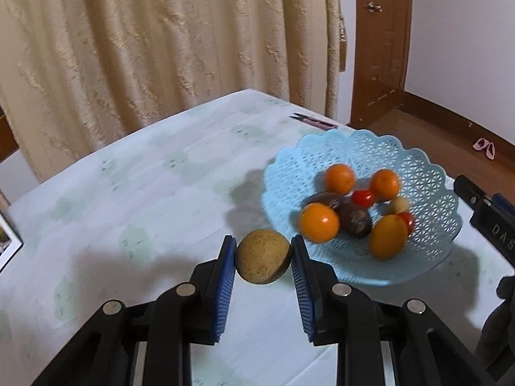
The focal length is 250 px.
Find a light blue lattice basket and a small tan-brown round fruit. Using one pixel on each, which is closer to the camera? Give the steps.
Light blue lattice basket: pixel (294, 177), depth ≈ 29.5 cm
Small tan-brown round fruit: pixel (262, 258), depth ≈ 10.8 cm
Compare the depths: 10.8 < 29.5
Answer: small tan-brown round fruit
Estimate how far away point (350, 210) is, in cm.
24.2
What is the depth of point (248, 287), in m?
0.222
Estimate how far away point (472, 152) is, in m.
1.588
